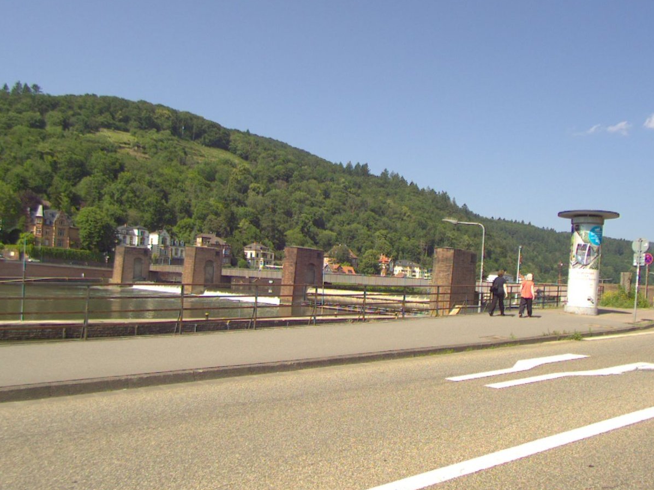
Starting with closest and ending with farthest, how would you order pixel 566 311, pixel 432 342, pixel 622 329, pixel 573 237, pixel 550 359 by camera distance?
pixel 550 359 < pixel 432 342 < pixel 622 329 < pixel 566 311 < pixel 573 237

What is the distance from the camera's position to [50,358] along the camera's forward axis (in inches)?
305

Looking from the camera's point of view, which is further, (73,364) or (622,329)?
(622,329)

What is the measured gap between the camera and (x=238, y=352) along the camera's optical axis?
362 inches

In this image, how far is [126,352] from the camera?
853 cm

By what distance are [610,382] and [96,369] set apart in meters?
7.59

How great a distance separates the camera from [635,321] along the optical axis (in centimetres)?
1985

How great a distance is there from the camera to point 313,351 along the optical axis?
9.78m

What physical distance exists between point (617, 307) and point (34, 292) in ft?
83.4

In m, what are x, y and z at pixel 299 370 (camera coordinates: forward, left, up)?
(8.66, 0.46, -1.97)

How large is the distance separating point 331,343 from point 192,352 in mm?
2978

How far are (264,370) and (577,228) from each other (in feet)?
63.9

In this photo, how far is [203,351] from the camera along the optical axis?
905cm

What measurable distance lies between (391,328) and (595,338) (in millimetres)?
5827

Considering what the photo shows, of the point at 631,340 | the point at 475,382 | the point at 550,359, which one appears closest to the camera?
the point at 475,382

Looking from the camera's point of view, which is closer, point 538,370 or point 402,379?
point 402,379

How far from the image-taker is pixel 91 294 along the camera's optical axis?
1002cm

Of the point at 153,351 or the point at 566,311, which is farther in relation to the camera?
the point at 566,311

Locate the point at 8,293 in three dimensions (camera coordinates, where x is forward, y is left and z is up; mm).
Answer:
(9089, 5545, -812)

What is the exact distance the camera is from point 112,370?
23.8ft

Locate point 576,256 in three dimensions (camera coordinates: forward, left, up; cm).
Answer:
(2380, -1080, -53)

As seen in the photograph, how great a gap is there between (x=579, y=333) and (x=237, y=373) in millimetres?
11753

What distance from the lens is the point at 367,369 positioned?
29.5 ft
